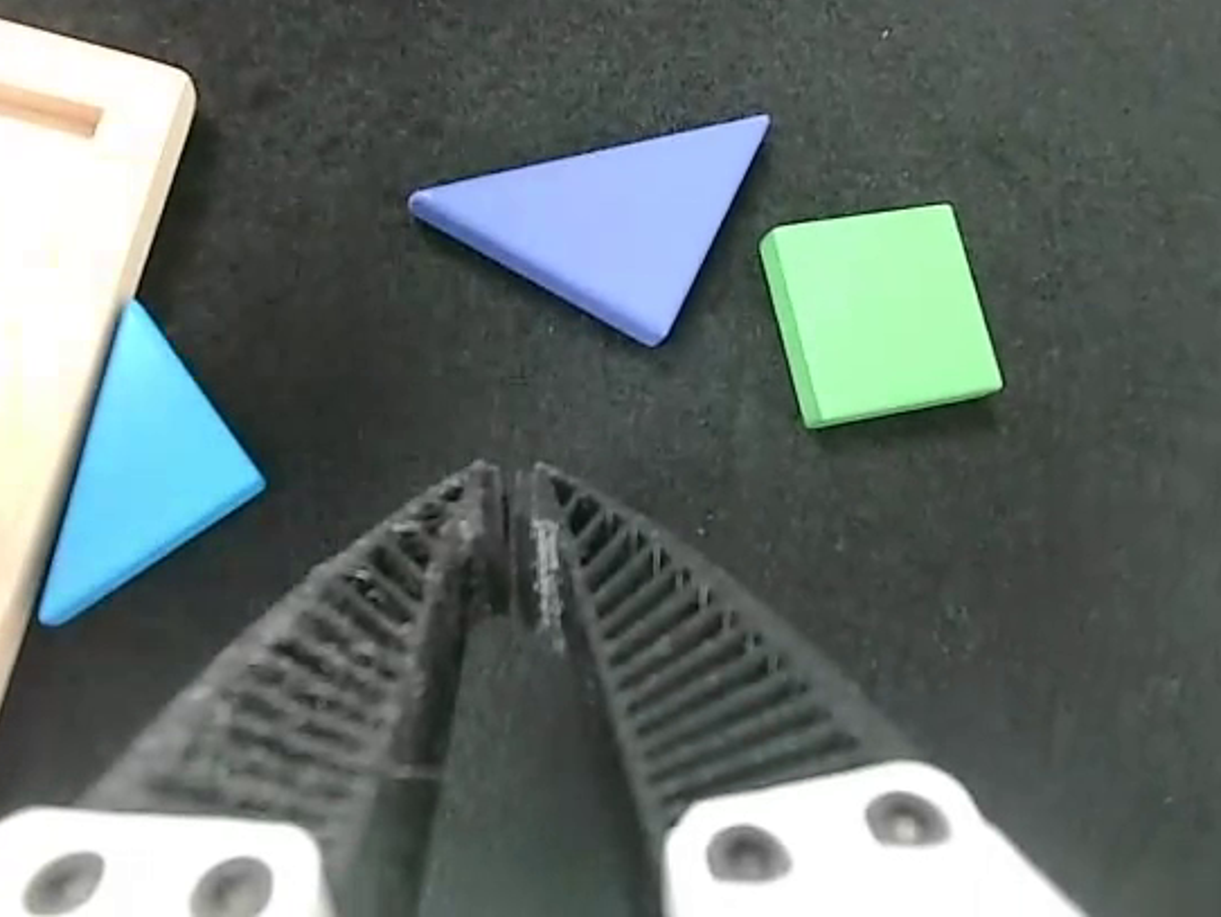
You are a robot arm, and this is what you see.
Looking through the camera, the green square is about 0.18 m away.
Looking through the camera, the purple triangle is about 0.17 m away.
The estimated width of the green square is 0.04 m.
